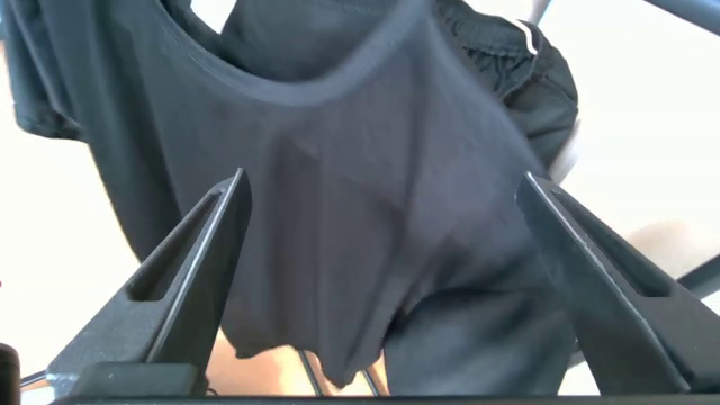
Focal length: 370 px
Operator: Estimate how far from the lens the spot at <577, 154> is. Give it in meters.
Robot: 0.479m
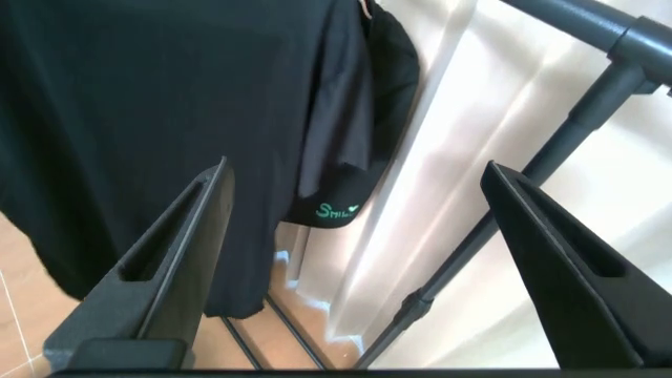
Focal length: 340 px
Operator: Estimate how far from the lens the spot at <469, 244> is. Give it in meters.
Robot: 0.344m
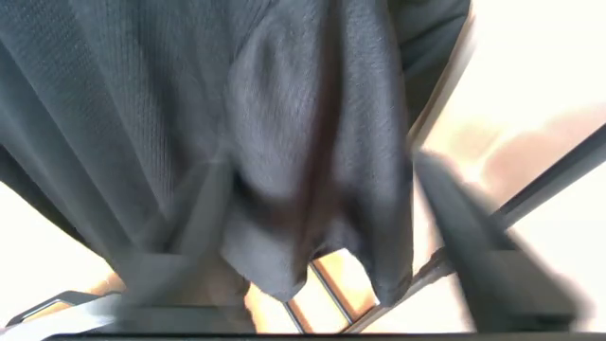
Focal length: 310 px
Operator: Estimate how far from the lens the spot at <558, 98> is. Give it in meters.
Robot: 0.401m
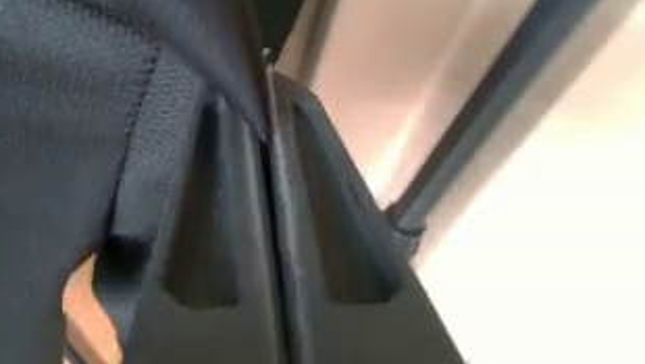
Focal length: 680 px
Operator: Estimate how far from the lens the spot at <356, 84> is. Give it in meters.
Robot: 0.659m
